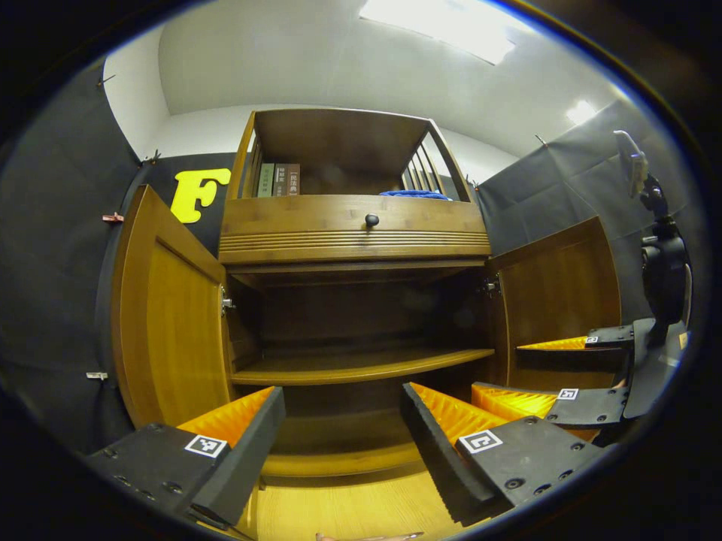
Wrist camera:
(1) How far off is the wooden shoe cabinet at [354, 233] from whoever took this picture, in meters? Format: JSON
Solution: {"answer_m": 0.447}
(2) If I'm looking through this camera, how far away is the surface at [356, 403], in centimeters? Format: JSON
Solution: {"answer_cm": 71.9}
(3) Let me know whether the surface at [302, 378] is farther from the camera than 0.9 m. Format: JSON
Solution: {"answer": false}
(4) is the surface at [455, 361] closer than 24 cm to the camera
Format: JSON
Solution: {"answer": false}
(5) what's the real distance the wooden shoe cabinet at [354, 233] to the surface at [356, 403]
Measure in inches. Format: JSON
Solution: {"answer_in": 26.1}
